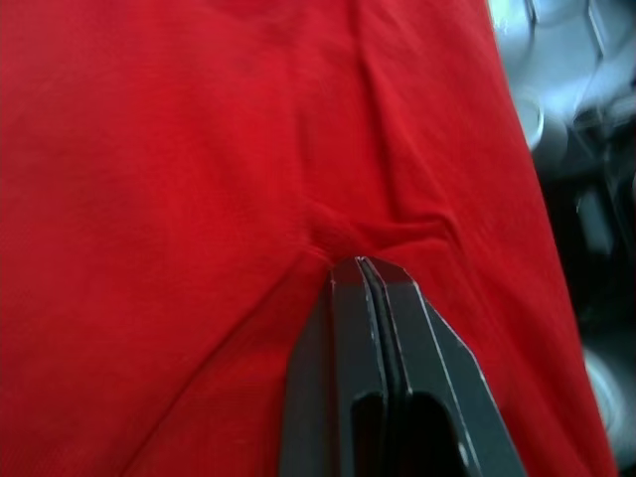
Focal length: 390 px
1. Can you tell if the point at 429,277 is more than 180 millimetres away from the camera?
No
2. Can you tell if the point at 152,294 is more than 30 millimetres away from the camera?
Yes
3. Can you tell if the point at 259,191 is more than 60 millimetres away from the camera?
Yes
4. Can you tell if the point at 309,26 is more than 300 millimetres away from the camera?
No
5. Can you tell if the point at 162,421 is more than 30 millimetres away from the camera?
Yes
